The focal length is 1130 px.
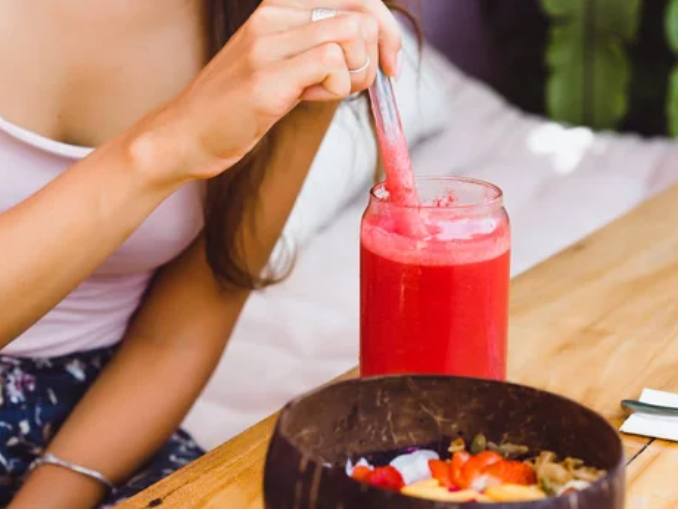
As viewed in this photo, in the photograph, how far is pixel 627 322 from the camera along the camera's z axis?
3.47 feet

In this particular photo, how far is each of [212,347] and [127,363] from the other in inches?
3.8

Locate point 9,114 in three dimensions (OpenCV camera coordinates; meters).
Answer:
(-0.32, -0.14, 1.11)

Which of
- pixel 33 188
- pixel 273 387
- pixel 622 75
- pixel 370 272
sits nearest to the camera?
pixel 370 272

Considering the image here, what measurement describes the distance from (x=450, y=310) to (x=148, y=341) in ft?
1.81

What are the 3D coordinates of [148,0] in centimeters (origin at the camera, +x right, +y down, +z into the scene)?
(-20, -26, 117)

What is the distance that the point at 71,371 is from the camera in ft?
4.13

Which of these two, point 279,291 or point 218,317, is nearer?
point 218,317

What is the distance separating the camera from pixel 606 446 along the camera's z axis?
0.62 meters

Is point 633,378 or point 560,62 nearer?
point 633,378

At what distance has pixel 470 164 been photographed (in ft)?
7.95

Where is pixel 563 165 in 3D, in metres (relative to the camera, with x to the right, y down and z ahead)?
(0.49, -0.19, 2.46)

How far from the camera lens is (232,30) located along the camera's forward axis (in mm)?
1175

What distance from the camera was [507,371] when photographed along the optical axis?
967 millimetres

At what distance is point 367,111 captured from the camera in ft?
4.09

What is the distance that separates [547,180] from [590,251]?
1127 mm

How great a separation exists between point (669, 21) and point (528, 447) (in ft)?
8.71

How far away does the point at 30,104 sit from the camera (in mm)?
1126

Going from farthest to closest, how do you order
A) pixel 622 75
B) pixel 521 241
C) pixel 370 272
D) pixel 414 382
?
pixel 622 75 → pixel 521 241 → pixel 370 272 → pixel 414 382

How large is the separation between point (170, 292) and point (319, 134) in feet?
0.82

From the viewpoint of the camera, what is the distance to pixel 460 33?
3.44 metres

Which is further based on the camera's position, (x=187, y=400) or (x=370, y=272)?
(x=187, y=400)

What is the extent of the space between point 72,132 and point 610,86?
7.95 feet
